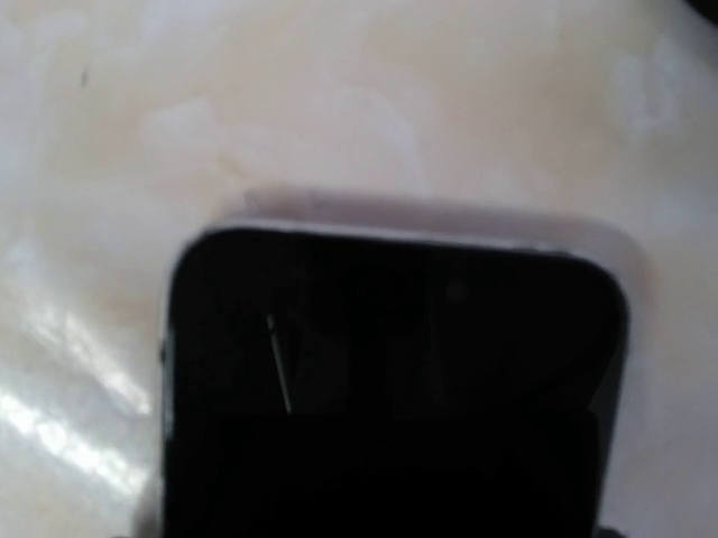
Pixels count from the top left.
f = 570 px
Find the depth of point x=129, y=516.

approx. 0.094 meters

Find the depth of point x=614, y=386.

approx. 0.089 meters

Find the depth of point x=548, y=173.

approx. 0.091 meters

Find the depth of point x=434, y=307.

approx. 0.084 meters

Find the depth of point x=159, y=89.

approx. 0.090 meters

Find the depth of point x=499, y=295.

approx. 0.085 meters

